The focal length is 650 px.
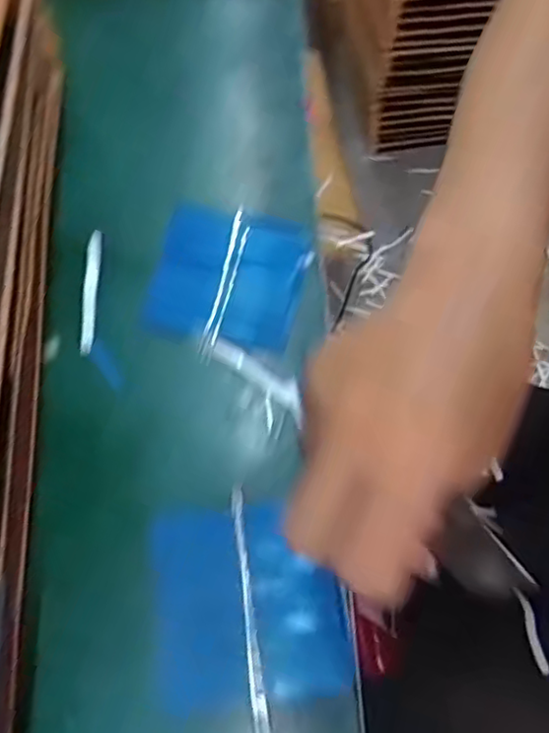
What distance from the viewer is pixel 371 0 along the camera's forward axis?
1013mm

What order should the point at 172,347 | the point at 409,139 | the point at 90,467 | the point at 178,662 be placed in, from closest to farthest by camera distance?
the point at 178,662 < the point at 90,467 < the point at 172,347 < the point at 409,139

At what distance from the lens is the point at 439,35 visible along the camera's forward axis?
1.04 metres

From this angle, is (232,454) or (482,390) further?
(232,454)

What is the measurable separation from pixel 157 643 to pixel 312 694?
6.4 centimetres

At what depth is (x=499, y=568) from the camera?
19.1cm

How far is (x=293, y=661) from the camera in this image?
0.865 ft

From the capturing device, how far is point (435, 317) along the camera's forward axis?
0.720 ft

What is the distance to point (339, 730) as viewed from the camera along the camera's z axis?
25.5 centimetres

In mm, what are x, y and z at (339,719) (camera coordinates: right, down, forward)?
(25, 135, 256)

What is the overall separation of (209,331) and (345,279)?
0.84 meters

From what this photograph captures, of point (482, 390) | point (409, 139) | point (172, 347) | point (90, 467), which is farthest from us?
point (409, 139)

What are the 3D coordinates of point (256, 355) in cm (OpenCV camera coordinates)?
(-0.8, -0.6, 31.4)

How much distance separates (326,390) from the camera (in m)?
0.21

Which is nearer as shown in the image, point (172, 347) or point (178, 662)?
point (178, 662)

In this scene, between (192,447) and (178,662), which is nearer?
(178,662)

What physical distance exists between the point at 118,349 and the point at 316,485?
0.493 feet

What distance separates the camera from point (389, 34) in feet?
3.44

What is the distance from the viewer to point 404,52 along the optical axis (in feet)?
3.54

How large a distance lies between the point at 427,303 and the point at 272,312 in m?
0.11

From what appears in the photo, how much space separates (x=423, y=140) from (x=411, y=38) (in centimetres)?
24.6

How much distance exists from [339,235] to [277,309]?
575 mm

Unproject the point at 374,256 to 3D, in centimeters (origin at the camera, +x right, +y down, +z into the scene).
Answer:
(18.9, -20.8, 120.2)
